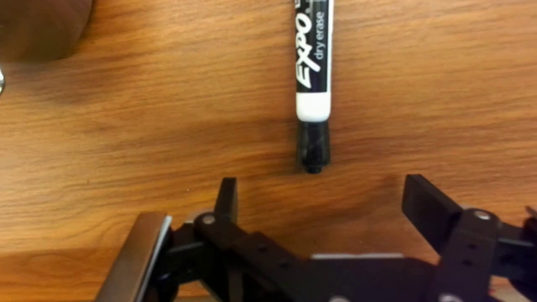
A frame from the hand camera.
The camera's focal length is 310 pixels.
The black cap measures 18 millimetres across.
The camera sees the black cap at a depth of 165 millimetres.
